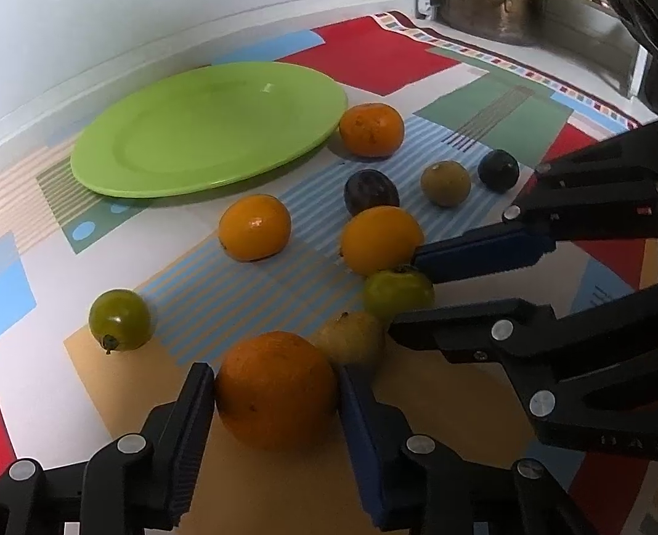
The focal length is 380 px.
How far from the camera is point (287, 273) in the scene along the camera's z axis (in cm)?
18.0

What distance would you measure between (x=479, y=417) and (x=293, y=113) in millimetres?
242

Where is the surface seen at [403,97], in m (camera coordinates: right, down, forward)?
(0.071, -0.152, 0.314)

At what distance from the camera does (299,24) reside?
41.3 cm

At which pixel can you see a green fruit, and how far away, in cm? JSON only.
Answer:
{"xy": [398, 292], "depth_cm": 14.2}

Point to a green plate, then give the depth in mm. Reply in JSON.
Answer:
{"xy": [212, 130], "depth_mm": 268}

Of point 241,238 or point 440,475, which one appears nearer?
point 440,475

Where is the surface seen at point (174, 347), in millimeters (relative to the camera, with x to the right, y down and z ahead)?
(-66, 35, 152)

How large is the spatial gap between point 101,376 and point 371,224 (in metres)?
0.14

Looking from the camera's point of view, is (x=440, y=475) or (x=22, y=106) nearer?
(x=440, y=475)

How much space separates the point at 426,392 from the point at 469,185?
0.396 ft

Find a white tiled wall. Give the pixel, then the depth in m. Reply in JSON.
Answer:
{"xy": [95, 1], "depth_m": 0.236}

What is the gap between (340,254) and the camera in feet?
0.61

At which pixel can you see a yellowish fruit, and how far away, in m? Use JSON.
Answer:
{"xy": [351, 337], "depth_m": 0.131}

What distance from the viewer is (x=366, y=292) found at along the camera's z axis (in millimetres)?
150

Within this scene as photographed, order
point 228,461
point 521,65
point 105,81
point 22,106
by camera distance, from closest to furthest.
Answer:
point 228,461
point 22,106
point 105,81
point 521,65

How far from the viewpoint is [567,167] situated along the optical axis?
124 mm

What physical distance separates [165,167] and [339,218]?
5.06 inches

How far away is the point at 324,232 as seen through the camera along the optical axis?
0.647ft

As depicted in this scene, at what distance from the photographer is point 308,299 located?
6.68 inches

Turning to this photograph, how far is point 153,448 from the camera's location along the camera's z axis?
70 mm
